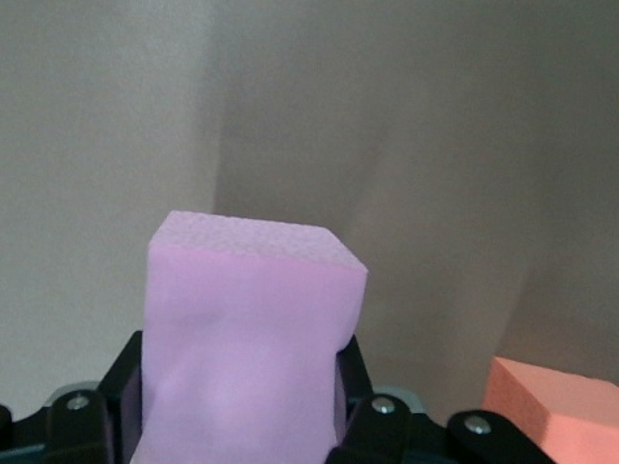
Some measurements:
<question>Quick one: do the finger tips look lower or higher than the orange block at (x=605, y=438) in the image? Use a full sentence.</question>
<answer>The finger tips are higher in the image.</answer>
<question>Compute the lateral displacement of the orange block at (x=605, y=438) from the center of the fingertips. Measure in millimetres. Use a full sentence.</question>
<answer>Lining my fingers up with the orange block at (x=605, y=438) takes a sideways move of 141 millimetres to the right.</answer>
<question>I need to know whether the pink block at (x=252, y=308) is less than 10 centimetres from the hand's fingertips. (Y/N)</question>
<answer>Y</answer>
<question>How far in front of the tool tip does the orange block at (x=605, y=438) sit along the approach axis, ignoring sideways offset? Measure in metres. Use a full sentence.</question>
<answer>The along-axis distance from the fingertips to the orange block at (x=605, y=438) works out to 0.031 metres.</answer>
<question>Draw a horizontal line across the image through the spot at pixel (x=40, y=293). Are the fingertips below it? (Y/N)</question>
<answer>Y.</answer>
